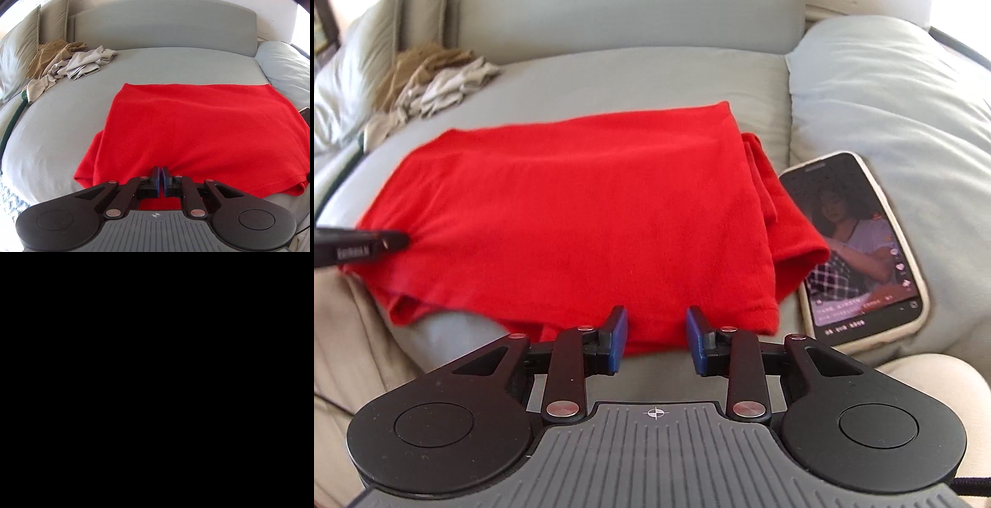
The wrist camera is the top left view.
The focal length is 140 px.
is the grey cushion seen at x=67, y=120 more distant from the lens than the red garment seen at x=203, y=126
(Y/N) Y
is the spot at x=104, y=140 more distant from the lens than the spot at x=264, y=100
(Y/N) N
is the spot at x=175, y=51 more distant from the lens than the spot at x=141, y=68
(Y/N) Y
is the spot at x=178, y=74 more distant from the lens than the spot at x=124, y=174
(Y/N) Y
